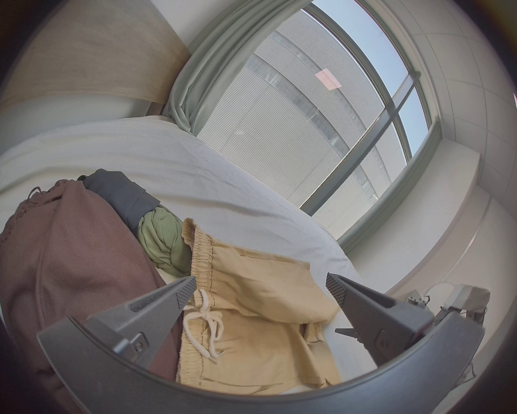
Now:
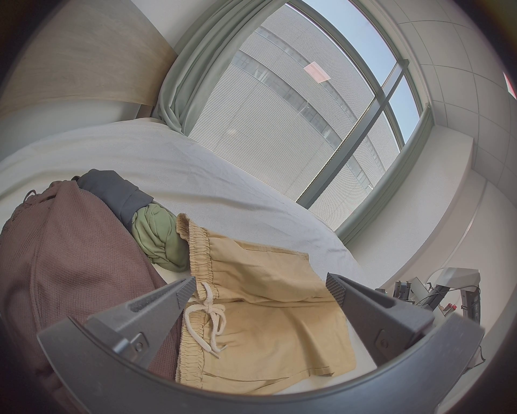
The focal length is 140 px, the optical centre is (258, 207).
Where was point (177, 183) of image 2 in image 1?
[184, 186]
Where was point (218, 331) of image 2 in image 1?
[216, 338]
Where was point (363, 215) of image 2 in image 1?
[367, 225]
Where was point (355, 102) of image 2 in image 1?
[365, 111]
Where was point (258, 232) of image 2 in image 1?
[260, 239]
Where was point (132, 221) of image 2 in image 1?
[138, 225]
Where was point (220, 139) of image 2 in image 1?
[229, 141]
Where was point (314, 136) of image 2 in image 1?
[321, 143]
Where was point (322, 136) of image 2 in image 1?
[329, 143]
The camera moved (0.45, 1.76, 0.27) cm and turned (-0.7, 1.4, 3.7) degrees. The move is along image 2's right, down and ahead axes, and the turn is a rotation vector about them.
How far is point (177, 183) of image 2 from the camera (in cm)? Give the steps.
Match in image 1: (184, 186)
Lens distortion: too large to triangulate
Depth: about 37.9 cm
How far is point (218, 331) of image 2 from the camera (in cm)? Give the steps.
Match in image 1: (216, 338)
Lens distortion: too large to triangulate
Depth: about 15.0 cm
